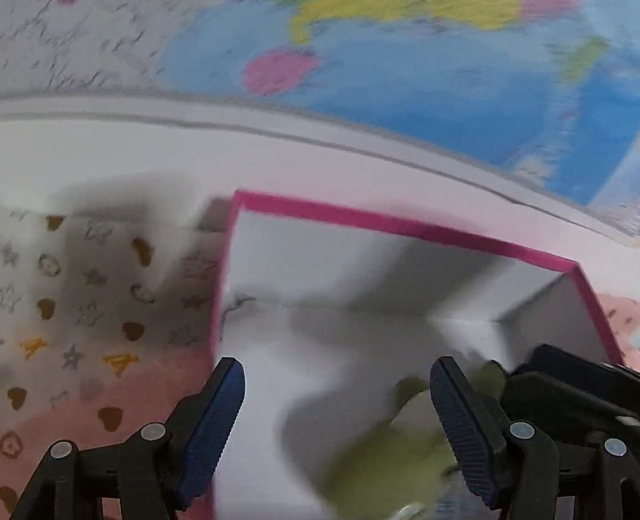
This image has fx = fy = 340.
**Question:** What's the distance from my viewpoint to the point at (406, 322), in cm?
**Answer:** 28.9 cm.

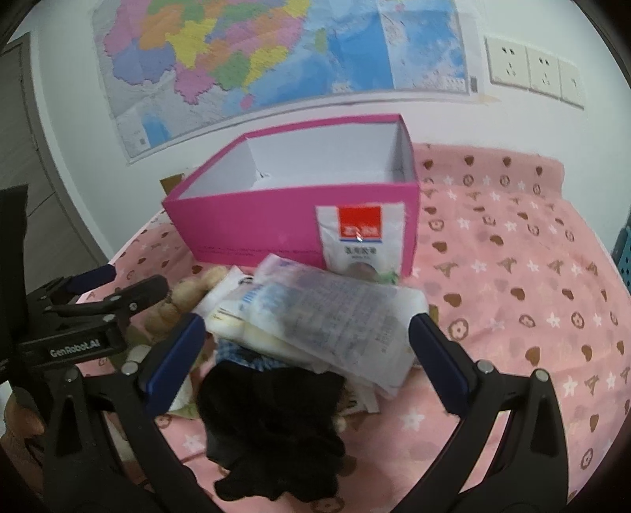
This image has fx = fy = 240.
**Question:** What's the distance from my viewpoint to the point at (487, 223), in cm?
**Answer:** 26.1 cm.

